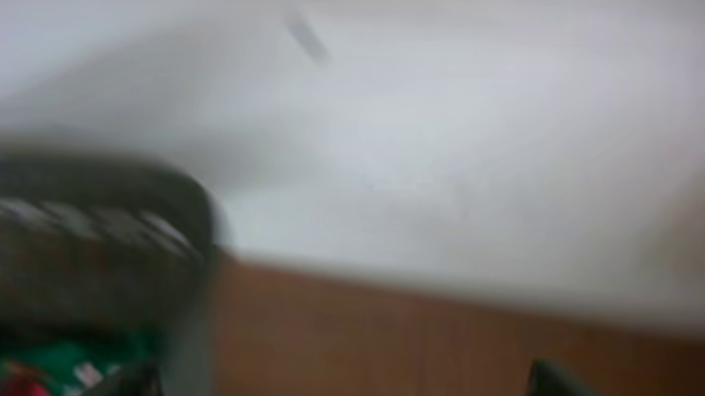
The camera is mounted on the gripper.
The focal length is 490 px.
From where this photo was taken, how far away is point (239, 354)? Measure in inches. 21.7 inches.
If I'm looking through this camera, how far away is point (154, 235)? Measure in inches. 14.8 inches.
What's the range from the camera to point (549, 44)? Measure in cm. 33.5 centimeters.
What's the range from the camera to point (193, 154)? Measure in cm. 47.7 centimeters.
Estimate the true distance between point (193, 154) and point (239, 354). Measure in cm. 23.3 centimeters.
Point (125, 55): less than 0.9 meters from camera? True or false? True.
